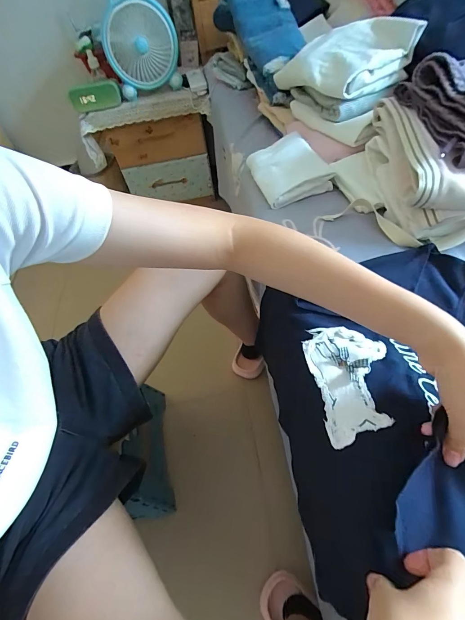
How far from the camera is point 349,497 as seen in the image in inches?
17.64

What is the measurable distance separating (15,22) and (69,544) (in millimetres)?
1547

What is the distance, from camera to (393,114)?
0.462 m

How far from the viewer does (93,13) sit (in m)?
0.958

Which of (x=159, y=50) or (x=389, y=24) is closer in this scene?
(x=389, y=24)

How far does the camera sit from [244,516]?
644 mm

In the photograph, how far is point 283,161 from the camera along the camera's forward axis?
21.89 inches

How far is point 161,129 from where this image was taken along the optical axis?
1.038 meters

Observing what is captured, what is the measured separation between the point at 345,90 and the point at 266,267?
1.366ft

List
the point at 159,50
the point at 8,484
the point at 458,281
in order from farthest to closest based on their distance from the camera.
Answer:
1. the point at 159,50
2. the point at 458,281
3. the point at 8,484

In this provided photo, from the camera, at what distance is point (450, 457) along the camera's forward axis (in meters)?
0.260

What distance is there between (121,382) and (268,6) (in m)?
0.916

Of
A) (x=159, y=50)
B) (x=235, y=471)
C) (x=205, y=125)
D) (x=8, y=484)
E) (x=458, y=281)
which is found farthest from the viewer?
(x=205, y=125)

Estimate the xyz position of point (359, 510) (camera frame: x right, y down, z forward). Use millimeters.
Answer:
(185, 294, 434)

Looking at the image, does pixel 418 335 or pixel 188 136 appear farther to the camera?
pixel 188 136

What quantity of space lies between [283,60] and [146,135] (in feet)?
1.848

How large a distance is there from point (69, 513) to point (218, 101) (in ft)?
3.551

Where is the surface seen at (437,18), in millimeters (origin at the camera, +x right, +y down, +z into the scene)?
(342, -486, 495)

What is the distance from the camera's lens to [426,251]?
413 millimetres

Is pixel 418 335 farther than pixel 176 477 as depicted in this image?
No

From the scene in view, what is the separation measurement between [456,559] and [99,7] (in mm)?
1464

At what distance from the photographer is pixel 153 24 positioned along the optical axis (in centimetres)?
80.6

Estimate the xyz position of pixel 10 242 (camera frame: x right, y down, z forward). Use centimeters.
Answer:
(-16.2, -4.9, 21.7)
